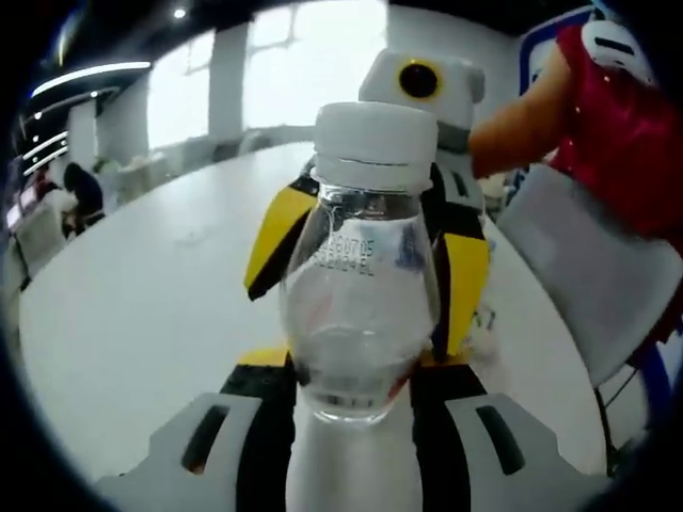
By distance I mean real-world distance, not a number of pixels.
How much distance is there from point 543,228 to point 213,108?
3.528 metres

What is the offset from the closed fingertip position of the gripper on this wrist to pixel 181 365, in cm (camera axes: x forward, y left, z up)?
(1.7, 14.8, -5.2)

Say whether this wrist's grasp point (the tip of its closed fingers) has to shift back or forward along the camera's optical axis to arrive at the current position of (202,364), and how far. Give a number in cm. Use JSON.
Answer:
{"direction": "forward", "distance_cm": 2.4}

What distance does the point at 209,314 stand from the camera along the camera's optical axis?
200 millimetres

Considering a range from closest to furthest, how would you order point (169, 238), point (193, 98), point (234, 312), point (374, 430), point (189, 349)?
1. point (374, 430)
2. point (189, 349)
3. point (234, 312)
4. point (169, 238)
5. point (193, 98)

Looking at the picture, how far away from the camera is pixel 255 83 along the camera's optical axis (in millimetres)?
2087

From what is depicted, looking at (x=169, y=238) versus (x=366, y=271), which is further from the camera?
(x=169, y=238)

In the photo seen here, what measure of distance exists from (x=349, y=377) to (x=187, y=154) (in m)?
2.661

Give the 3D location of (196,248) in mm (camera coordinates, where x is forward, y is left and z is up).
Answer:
(305, 248, 5)

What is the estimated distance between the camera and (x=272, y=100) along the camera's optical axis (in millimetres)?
2211

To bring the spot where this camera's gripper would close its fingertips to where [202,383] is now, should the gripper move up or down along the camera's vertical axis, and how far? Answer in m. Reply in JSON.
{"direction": "down", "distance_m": 0.059}

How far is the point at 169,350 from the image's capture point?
0.149 m

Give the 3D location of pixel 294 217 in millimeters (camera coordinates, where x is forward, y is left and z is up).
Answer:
(107, 27, 16)

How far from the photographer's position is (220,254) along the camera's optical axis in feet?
0.968

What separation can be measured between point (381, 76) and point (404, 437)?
0.238 meters

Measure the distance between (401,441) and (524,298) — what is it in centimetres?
25.5

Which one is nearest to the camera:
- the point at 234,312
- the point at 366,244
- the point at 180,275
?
the point at 366,244

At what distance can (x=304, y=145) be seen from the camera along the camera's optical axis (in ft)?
5.406

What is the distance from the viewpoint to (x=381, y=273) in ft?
0.213

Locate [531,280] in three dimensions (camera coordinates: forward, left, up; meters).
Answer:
(0.280, -0.296, -0.048)

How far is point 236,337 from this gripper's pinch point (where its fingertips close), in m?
0.123

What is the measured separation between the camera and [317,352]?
0.232 ft

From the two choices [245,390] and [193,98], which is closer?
[245,390]

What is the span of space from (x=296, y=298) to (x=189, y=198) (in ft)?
2.140

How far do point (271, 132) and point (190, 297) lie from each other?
9.128ft

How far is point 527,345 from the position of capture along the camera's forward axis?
177 millimetres

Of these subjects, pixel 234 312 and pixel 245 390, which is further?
pixel 234 312
